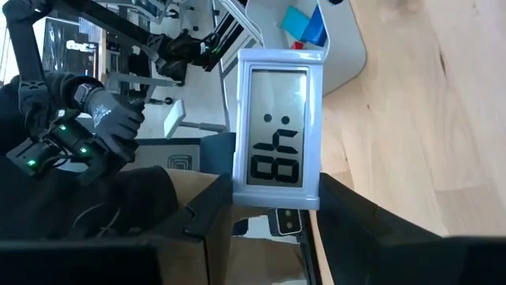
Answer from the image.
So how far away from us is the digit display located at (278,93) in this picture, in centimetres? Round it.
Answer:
Estimated at 10 centimetres.
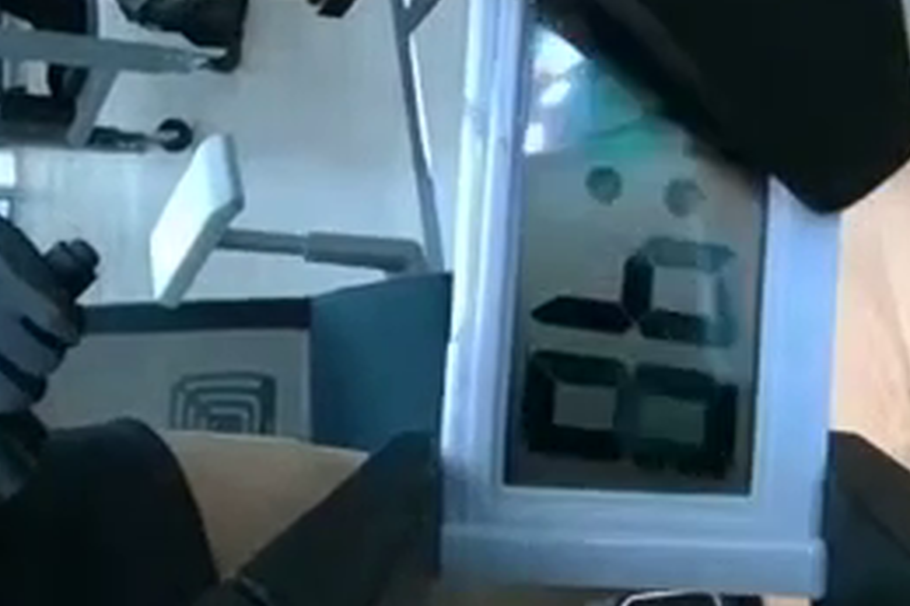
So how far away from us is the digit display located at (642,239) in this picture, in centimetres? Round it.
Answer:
Estimated at 10 centimetres.
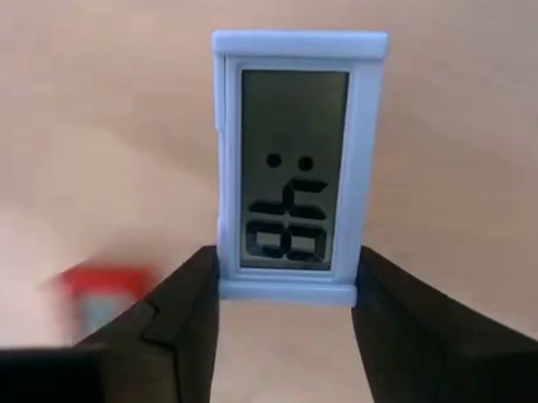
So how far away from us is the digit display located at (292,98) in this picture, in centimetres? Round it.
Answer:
Estimated at 8 centimetres.
